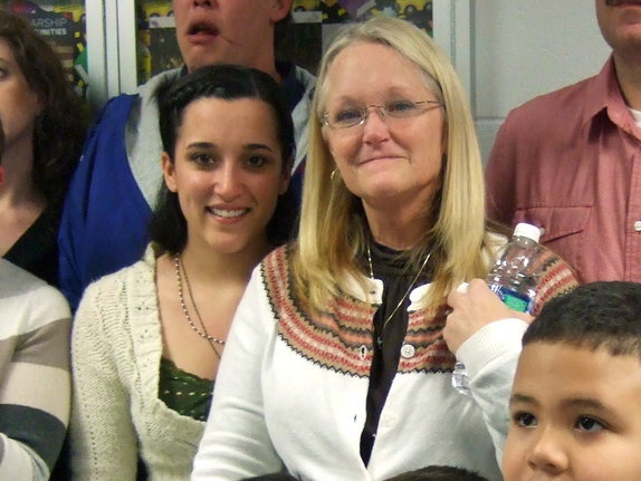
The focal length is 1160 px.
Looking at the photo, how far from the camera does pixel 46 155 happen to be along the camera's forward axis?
2379mm

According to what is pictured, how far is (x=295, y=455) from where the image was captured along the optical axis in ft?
5.34

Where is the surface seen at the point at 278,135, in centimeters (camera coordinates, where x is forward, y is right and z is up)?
(193, -7, 17)

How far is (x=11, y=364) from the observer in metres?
1.91

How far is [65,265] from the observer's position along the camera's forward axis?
2.21 meters

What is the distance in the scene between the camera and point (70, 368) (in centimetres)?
195

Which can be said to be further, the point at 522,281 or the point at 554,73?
the point at 554,73

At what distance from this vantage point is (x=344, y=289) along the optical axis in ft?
5.41

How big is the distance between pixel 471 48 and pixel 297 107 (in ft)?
1.42

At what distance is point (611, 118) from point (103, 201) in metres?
0.95

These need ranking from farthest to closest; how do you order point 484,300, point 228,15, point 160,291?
point 228,15 > point 160,291 > point 484,300

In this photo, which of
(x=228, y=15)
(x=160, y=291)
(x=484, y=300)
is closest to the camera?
(x=484, y=300)

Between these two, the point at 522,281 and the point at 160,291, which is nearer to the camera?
the point at 522,281

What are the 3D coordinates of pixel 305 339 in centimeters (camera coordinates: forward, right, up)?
(164, -2, -14)

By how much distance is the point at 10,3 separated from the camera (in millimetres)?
2709

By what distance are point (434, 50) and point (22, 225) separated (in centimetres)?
101

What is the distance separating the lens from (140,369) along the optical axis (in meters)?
1.88

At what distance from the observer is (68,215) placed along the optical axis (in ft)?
7.37

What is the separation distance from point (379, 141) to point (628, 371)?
0.64 m

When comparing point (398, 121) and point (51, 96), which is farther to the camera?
point (51, 96)

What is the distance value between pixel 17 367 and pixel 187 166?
423 millimetres

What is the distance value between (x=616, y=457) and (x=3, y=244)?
1.53 meters

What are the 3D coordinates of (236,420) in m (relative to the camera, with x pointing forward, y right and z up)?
(1.70, -0.12, -0.26)
